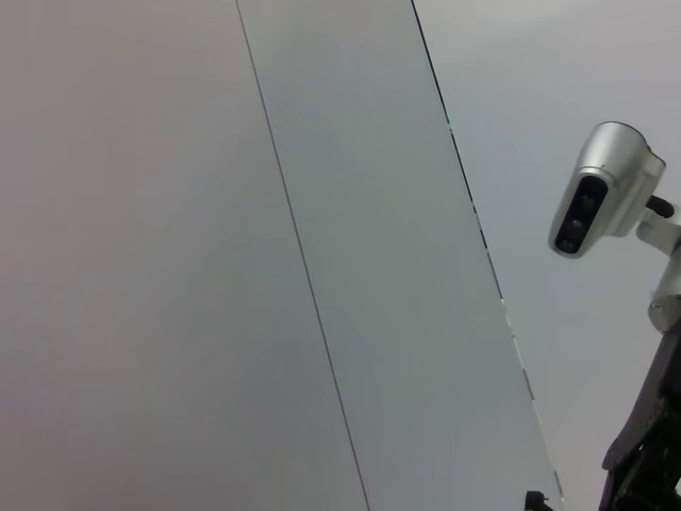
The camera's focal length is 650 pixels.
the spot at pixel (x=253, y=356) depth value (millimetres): 576
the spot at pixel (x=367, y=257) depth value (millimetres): 753
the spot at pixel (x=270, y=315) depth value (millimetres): 606
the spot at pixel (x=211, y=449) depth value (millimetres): 513
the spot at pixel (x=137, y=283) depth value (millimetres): 509
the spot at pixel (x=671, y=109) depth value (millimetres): 833
